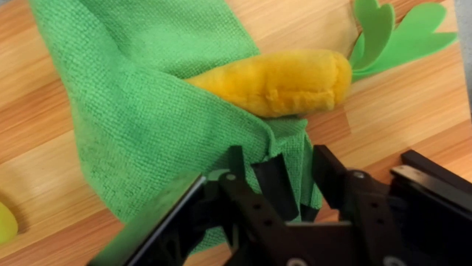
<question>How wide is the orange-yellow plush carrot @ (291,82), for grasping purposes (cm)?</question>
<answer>3.7 centimeters</answer>
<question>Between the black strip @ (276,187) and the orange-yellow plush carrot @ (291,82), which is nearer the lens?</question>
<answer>The orange-yellow plush carrot</answer>
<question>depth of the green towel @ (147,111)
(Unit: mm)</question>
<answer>159 millimeters</answer>
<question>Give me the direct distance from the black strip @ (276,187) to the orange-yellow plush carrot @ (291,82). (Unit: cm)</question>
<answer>7.0 centimeters</answer>
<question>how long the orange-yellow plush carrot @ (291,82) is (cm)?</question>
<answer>8.0 centimeters</answer>
